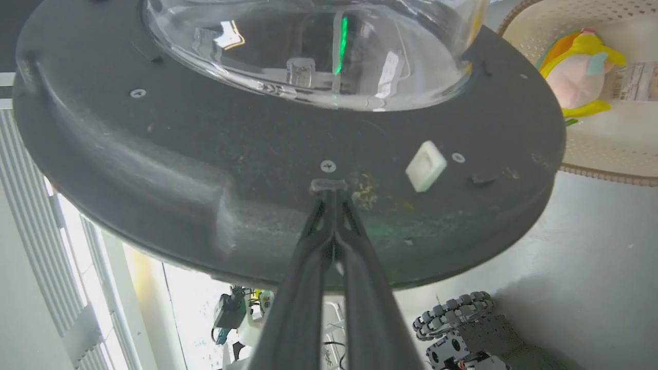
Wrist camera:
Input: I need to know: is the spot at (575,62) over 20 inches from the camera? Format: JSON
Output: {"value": false}
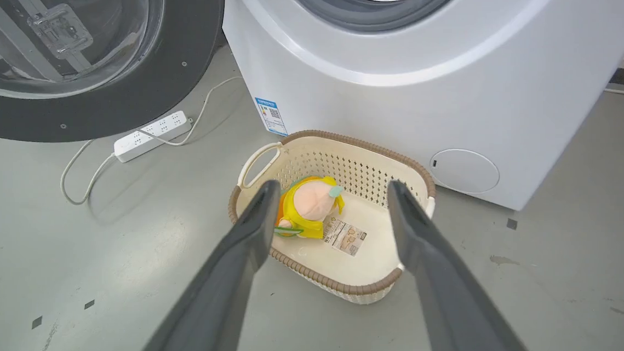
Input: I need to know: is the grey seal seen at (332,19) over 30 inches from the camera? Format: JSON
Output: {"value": false}
